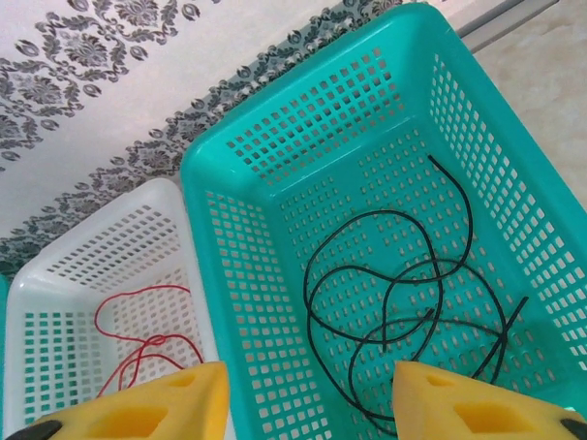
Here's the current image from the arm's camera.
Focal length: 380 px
distance gripper fingertips→the teal basket located at 332,144 in centimeters?
=> 33.5
How far am I from the white basket located at 132,246, measured at the fingertips in centimeters?
=> 40.3
